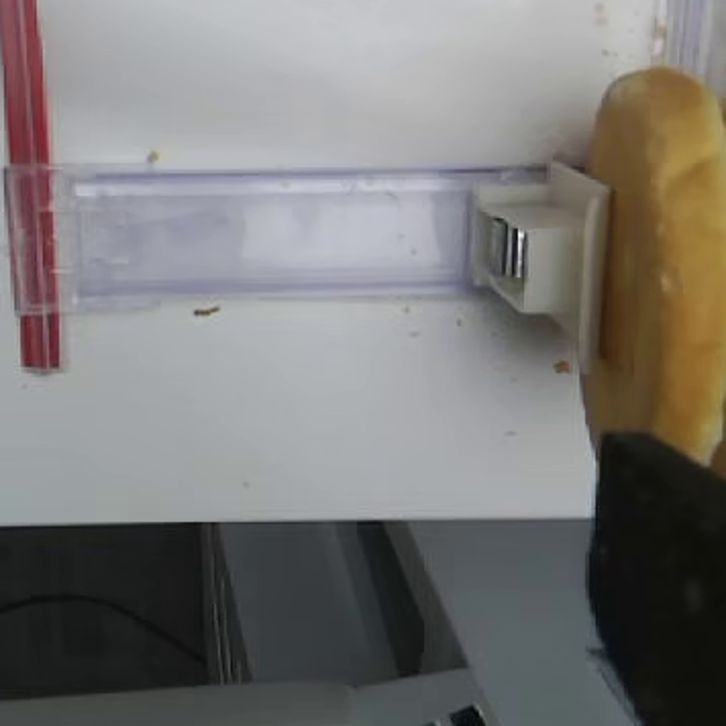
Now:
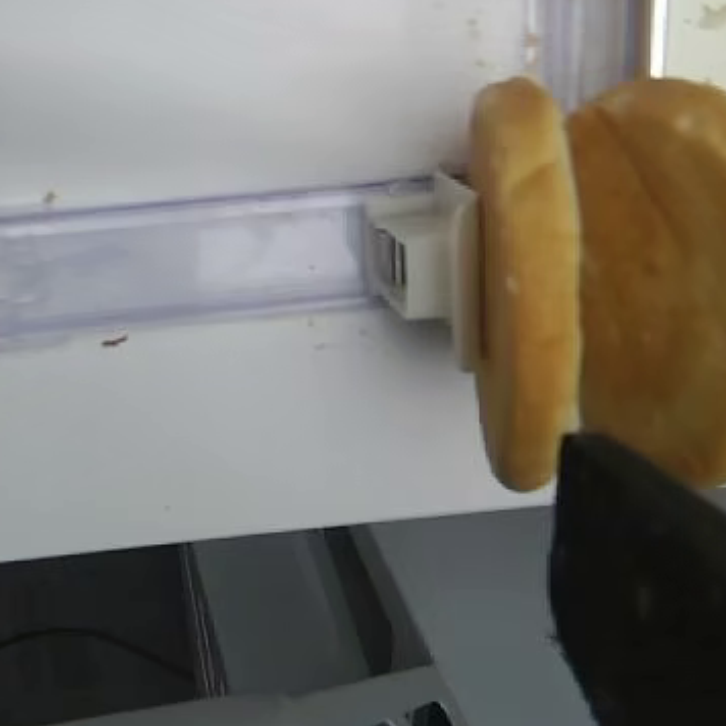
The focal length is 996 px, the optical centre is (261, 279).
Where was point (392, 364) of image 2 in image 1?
[485, 357]
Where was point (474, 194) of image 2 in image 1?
[605, 188]
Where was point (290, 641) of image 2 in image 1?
[314, 630]
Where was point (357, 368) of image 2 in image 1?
[449, 359]
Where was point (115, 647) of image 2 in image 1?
[127, 620]
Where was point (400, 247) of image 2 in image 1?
[518, 237]
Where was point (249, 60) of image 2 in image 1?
[371, 32]
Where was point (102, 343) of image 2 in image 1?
[194, 312]
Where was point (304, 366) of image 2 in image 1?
[395, 352]
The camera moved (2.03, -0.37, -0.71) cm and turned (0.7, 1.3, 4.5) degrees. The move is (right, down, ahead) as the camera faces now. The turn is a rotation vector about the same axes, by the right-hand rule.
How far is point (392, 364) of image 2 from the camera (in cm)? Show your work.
Match in image 1: (485, 357)
Lens distortion: small
Without the rotation = (485, 357) rotated by (-0.7, -1.3, -4.5) degrees = (467, 352)
Shift in x = 467 - 392 = 75 px
Pixels from centre = 467 - 261 = 206 px
Depth = (focal length · move right - pixels from centre · move ahead) / shift = (996 · 2.03 - 206 · (-0.71)) / 75 = (2021.88 - (-146.26)) / 75 = 2168.14 / 75 = 28.9 cm
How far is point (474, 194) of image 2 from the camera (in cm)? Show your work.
Match in image 1: (605, 188)
Lens distortion: small
Without the rotation = (605, 188) rotated by (-0.7, -1.3, -4.5) degrees = (572, 175)
Shift in x = 572 - 474 = 98 px
Pixels from centre = 572 - 261 = 311 px
Depth = (focal length · move right - pixels from centre · move ahead) / shift = (996 · 2.03 - 311 · (-0.71)) / 98 = (2021.88 - (-220.81)) / 98 = 2242.69 / 98 = 22.9 cm
